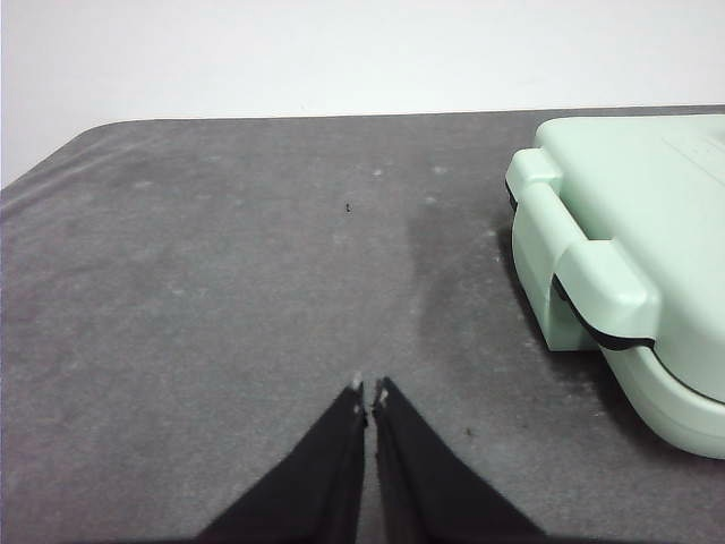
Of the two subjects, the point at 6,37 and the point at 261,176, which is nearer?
the point at 261,176

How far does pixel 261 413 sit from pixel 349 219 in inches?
8.59

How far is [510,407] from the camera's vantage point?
0.879 feet

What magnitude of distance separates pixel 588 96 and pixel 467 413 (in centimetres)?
57.3

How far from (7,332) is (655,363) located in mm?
374

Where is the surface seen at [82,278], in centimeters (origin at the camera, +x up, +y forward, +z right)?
(-0.4, 38.6, -21.6)

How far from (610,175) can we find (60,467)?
0.324 metres

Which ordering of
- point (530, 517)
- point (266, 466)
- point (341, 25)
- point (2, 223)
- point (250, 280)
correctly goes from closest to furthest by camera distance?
1. point (530, 517)
2. point (266, 466)
3. point (250, 280)
4. point (2, 223)
5. point (341, 25)

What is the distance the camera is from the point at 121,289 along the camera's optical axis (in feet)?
1.222

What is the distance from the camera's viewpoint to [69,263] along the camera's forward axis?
1.326ft

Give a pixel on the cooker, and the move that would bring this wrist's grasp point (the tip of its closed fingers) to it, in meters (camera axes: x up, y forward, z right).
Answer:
(634, 261), offset (0.035, 0.107, 0.116)

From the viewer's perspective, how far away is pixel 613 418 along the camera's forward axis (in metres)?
0.259

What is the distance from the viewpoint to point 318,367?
0.298 meters

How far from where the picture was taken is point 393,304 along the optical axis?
1.131ft

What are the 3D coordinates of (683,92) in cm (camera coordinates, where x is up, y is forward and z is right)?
(23.9, 68.4, 41.4)

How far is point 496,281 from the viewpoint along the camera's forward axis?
0.363 m

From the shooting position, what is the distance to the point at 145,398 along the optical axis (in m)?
0.283

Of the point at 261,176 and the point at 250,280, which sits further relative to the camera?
the point at 261,176
